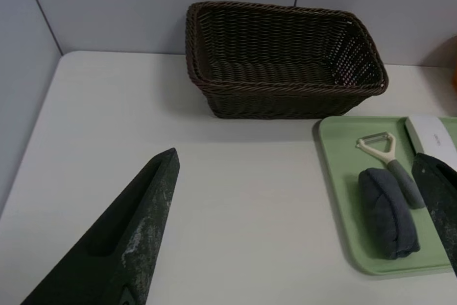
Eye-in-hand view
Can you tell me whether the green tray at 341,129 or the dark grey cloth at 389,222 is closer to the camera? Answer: The dark grey cloth
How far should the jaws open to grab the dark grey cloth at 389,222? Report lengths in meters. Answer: 0.06m
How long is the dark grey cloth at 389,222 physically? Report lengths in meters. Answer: 0.12m
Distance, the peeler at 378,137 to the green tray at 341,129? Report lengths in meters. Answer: 0.06m
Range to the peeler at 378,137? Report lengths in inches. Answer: 21in
